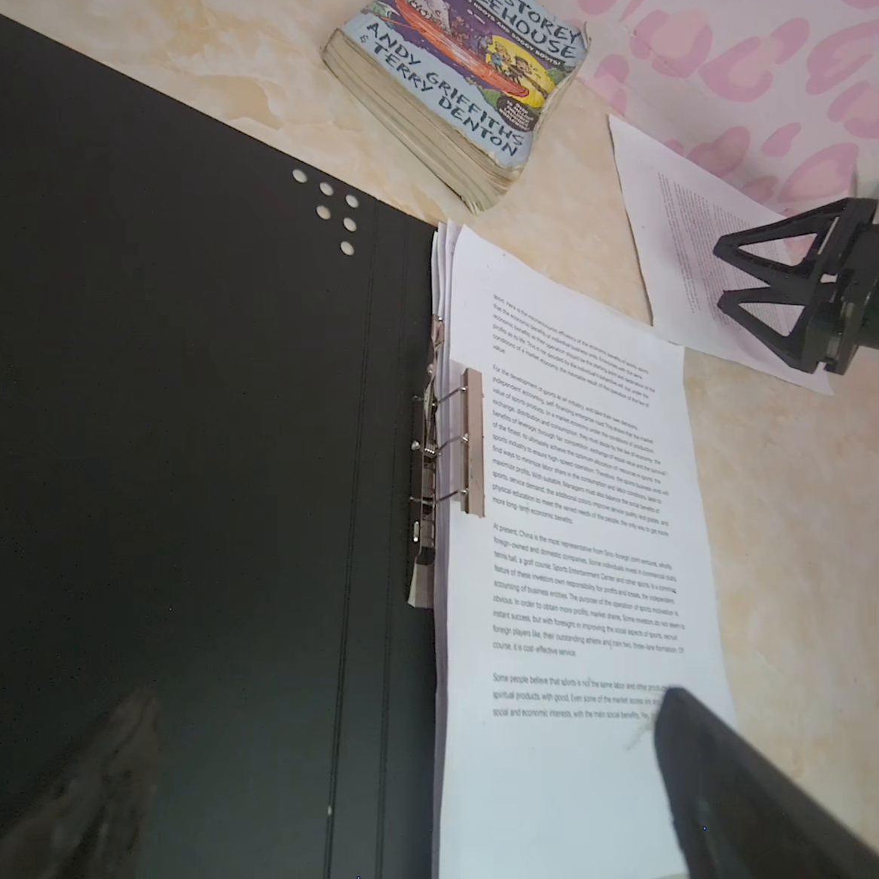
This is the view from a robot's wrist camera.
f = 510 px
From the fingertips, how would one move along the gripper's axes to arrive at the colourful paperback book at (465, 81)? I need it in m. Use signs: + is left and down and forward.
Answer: (-0.041, -0.127, 0.315)
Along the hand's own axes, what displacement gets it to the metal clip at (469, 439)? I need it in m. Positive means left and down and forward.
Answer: (-0.031, 0.023, 0.146)
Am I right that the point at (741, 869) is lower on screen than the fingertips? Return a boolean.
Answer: true
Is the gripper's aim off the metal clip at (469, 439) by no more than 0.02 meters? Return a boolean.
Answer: false
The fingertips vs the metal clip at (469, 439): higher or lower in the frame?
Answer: lower
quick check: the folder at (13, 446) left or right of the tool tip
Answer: left
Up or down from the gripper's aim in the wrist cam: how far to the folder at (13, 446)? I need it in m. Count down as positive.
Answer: -0.007
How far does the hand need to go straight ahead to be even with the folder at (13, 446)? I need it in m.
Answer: 0.087
